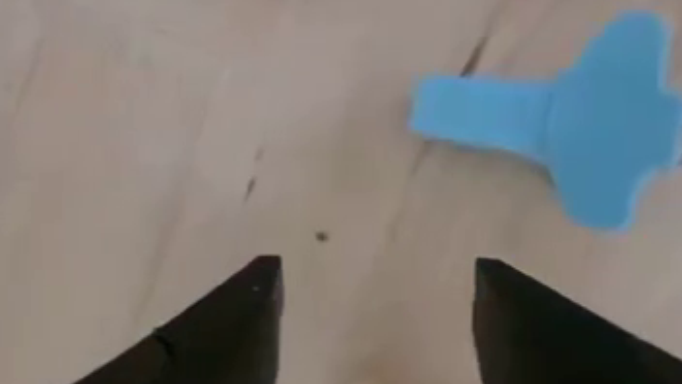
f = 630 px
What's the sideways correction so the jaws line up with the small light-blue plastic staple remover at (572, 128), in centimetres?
right: 3.6
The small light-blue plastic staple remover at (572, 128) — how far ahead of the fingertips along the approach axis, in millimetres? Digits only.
12
